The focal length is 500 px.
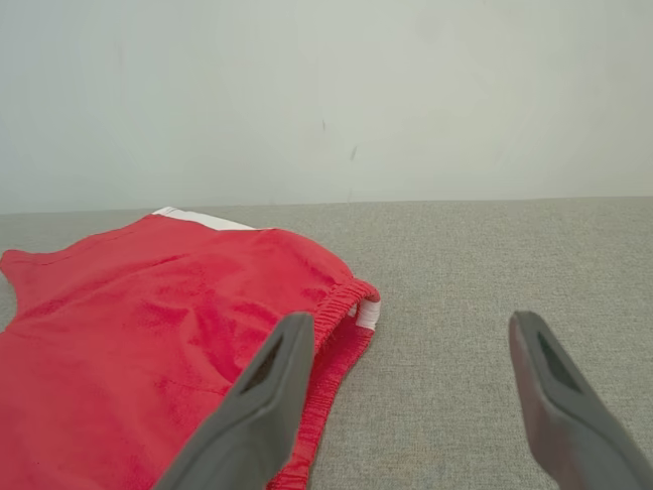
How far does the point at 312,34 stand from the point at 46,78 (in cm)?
33.2

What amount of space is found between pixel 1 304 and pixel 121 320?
112 mm

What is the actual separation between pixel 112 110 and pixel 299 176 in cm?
23.8

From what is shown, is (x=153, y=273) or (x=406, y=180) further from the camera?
(x=406, y=180)

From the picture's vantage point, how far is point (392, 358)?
278 millimetres

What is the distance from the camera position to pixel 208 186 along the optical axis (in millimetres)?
697

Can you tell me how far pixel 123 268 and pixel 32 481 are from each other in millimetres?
167

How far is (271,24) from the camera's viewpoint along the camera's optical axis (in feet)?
1.896

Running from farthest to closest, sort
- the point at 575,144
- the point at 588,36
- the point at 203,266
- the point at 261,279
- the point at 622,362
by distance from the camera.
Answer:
the point at 575,144
the point at 588,36
the point at 203,266
the point at 261,279
the point at 622,362

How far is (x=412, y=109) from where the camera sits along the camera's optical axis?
1.924 ft

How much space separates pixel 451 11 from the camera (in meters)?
0.527

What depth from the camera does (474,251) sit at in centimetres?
36.7

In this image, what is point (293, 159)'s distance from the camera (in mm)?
652

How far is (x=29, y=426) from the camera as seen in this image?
0.268 meters

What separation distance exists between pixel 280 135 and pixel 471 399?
0.468 metres

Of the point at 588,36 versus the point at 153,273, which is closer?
the point at 153,273

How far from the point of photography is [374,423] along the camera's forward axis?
0.795ft

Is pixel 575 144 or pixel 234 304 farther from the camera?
pixel 575 144

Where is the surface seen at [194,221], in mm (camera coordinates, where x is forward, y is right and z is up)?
(459, -111, 20)

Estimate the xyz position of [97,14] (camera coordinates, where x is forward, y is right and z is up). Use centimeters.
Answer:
(61.8, -25.2, 25.7)

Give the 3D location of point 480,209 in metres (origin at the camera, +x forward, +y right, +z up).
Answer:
(0.449, 0.142, 0.034)

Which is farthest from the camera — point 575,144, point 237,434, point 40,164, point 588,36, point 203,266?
point 40,164

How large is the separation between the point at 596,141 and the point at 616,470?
591mm
